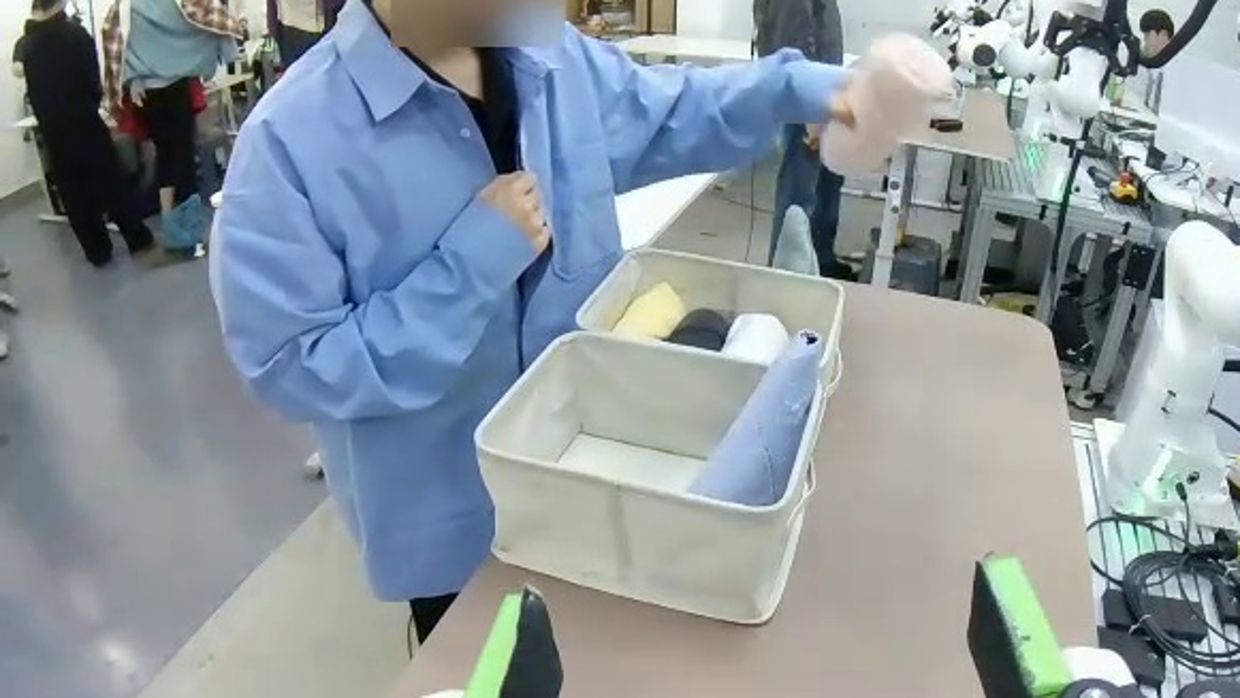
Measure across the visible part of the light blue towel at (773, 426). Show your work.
Actual size ≈ 5.9 cm
Edges: (745, 408), (799, 443)
Size in pixels = √((799 - 745)² + (443 - 408)²) = 64 px
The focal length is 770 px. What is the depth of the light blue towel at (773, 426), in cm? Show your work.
Depth = focal length · actual size / size in pixels = 770 · 5.9 / 64 = 71.0 cm
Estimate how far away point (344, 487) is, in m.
0.817
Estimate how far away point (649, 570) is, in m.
0.668
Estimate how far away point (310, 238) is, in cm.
62.5
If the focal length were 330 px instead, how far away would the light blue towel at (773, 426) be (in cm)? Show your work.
Depth = focal length · actual size / size in pixels = 330 · 5.9 / 64 = 30.4 cm
